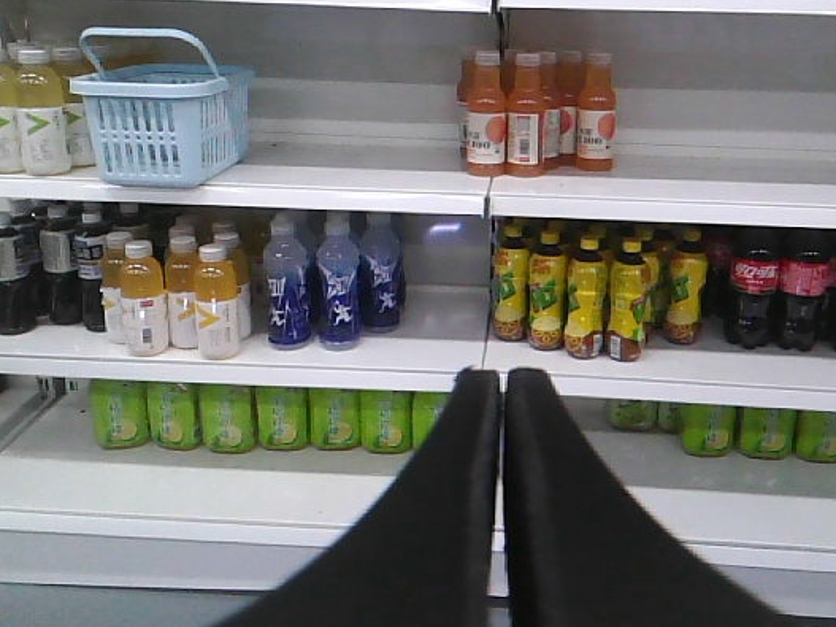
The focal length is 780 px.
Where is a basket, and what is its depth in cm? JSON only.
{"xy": [161, 108], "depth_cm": 110.1}
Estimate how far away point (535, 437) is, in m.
0.095
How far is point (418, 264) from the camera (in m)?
1.571
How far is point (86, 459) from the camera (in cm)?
142.7
